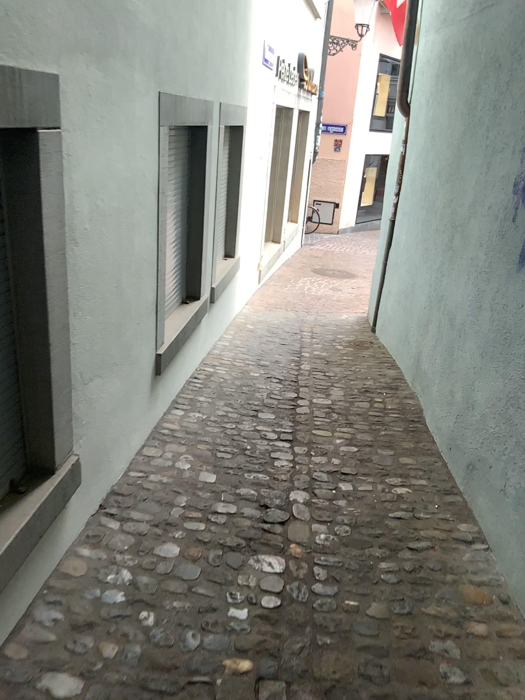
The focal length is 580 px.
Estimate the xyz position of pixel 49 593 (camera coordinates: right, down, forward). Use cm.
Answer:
(-75, 88, 205)

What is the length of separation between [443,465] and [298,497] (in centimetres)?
90

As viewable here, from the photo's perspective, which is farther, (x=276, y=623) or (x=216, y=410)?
(x=216, y=410)

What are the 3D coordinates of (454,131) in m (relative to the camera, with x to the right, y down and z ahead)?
(1.24, -1.36, 3.77)

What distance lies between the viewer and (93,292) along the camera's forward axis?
2258mm

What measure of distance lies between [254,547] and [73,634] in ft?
2.63

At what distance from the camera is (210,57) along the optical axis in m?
3.69

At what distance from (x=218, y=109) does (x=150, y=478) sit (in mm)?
2702

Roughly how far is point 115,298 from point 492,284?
5.85 feet

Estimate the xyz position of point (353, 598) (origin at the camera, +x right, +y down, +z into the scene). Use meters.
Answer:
(0.35, 0.97, 2.21)

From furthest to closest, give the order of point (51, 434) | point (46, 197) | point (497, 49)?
1. point (497, 49)
2. point (51, 434)
3. point (46, 197)

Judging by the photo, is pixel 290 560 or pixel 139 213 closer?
pixel 290 560

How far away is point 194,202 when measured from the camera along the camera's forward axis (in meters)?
4.04

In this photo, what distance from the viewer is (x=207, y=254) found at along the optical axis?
4398 mm

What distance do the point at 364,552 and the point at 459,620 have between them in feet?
1.51

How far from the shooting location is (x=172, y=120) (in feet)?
10.8

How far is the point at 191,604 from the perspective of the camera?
2105mm

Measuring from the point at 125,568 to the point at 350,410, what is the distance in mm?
2041

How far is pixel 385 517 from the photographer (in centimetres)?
272

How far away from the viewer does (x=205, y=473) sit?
2953 millimetres

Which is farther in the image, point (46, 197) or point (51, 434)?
point (51, 434)

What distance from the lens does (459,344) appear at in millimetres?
3223

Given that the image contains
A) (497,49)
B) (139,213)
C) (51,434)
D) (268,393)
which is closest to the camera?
(51,434)
